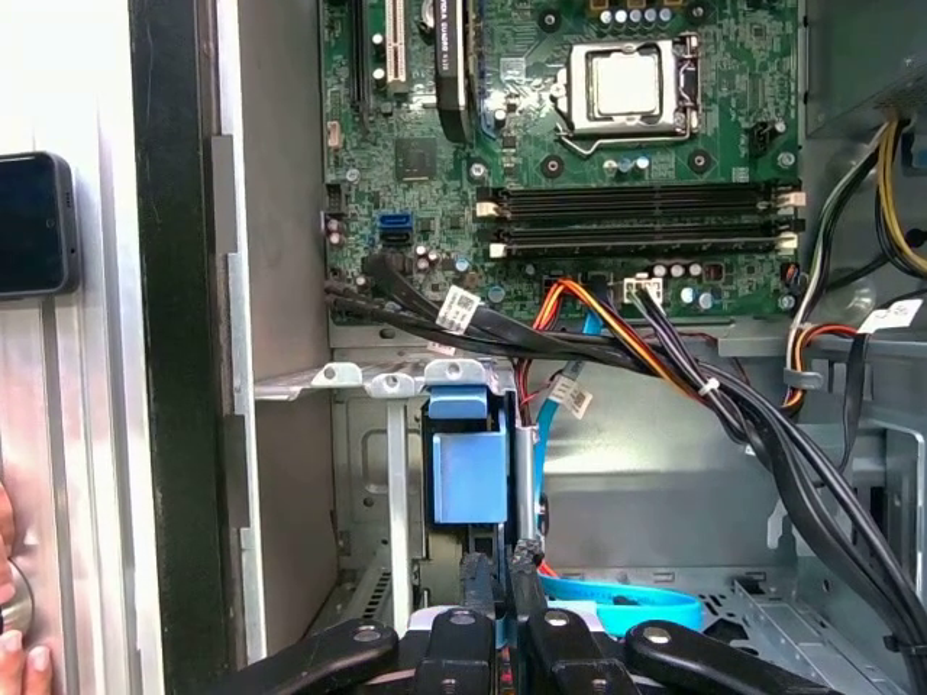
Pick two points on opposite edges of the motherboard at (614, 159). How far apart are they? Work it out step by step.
Physical size ≈ 24.2 cm
Opposite edges: (326, 159), (798, 159)
Size in the image = 798 - 326 = 472 px
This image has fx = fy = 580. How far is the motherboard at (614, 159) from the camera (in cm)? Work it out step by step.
Distance from the camera = focal length * physical size / size in the image = 580 * 24.2 / 472 = 29.7 cm
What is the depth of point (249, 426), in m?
0.158
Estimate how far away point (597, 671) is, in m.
0.089
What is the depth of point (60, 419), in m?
0.337
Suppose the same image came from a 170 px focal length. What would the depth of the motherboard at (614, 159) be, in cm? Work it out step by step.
Distance from the camera = focal length * physical size / size in the image = 170 * 24.2 / 472 = 8.7 cm
